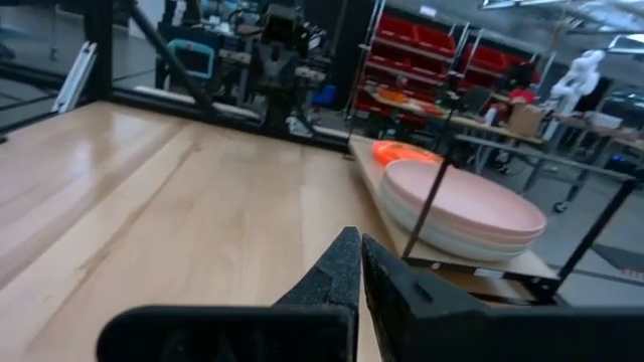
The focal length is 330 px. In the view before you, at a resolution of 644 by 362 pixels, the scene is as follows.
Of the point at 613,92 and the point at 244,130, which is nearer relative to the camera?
the point at 244,130

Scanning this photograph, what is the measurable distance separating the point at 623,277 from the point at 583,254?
9.448ft

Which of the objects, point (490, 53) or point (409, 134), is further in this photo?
point (490, 53)

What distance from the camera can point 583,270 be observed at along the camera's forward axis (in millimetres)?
2357

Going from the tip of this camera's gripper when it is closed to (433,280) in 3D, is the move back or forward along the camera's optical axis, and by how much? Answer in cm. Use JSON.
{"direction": "back", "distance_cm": 4.0}

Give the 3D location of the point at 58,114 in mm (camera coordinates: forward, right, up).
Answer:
(540, -441, 116)

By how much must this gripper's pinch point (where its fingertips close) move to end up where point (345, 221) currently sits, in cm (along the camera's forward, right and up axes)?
(35.3, 2.2, -3.5)

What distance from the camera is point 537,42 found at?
13.620 ft

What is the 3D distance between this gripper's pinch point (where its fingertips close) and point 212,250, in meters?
0.265

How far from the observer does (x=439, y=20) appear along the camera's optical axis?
13.088 feet

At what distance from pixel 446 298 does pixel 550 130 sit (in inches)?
148.22

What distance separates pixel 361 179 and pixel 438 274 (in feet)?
0.901

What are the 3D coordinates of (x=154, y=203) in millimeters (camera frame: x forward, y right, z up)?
(383, -198, -23)

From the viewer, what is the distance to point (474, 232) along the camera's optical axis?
32.6cm

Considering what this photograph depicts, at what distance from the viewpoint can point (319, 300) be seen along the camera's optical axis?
0.061m

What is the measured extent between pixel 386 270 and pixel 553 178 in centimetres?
407.8

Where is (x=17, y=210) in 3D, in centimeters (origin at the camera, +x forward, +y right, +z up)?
(31.4, -29.7, -2.6)

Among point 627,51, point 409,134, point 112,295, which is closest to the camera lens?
point 112,295

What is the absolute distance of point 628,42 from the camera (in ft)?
11.573

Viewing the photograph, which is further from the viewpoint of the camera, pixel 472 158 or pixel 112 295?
pixel 472 158

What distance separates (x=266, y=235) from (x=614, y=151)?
4520mm

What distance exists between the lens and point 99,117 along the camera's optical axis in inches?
22.39

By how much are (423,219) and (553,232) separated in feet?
10.554

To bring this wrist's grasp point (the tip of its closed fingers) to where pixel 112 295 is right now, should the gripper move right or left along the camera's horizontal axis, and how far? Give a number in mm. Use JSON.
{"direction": "left", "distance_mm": 179}

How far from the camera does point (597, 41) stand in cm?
390.5

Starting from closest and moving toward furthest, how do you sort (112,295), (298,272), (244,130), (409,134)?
(112,295) < (298,272) < (244,130) < (409,134)

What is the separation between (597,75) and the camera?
9.250 ft
